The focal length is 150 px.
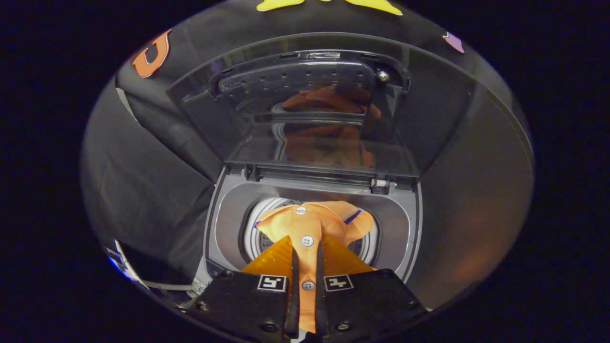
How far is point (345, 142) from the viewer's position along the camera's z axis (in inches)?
7.00

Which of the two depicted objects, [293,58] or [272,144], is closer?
[293,58]

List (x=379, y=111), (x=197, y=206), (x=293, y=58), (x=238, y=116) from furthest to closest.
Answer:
(x=197, y=206) → (x=238, y=116) → (x=379, y=111) → (x=293, y=58)

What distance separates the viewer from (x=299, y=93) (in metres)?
0.120

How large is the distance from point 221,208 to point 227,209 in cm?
1.3

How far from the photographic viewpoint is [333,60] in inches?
3.42

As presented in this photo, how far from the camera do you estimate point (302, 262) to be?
0.308 feet

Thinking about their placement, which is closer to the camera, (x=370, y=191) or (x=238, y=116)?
(x=238, y=116)

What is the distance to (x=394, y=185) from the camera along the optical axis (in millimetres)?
219

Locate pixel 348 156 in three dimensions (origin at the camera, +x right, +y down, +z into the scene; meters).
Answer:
(0.052, -0.026, 0.200)

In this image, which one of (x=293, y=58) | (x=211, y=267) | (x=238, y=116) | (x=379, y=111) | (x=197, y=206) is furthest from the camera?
(x=197, y=206)

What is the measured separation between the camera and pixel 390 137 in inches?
6.15

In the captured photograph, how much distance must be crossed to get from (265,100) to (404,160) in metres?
0.195

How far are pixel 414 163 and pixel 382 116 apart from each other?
10.5 centimetres

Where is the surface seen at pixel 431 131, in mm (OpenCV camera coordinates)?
(141, -55, 128)

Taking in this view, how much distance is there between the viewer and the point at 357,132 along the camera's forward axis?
16.0cm

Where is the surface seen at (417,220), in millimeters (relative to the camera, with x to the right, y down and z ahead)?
(169, 85, 183)

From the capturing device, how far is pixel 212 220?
234mm

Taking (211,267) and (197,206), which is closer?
(211,267)

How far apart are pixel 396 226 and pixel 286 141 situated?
0.738 ft

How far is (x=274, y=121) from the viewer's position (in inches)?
6.32

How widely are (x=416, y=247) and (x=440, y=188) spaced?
0.134 m

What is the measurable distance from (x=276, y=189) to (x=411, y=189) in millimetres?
234
